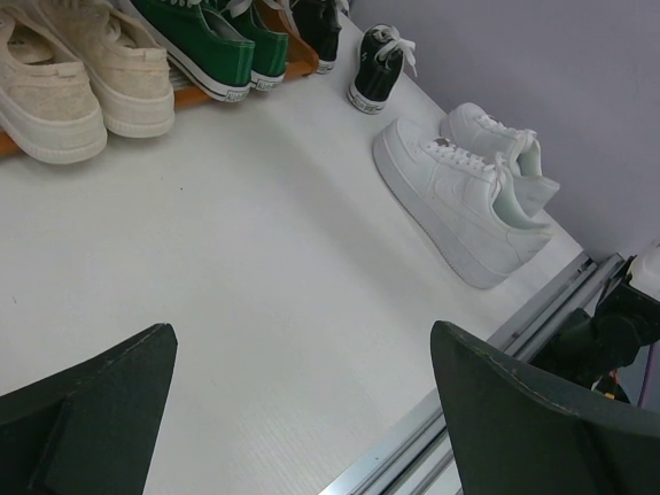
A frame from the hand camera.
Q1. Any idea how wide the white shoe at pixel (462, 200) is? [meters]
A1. Approximately 0.125 m.

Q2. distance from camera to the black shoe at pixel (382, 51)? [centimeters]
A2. Approximately 70.4 cm.

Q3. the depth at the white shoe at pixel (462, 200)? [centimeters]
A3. Approximately 55.3 cm.

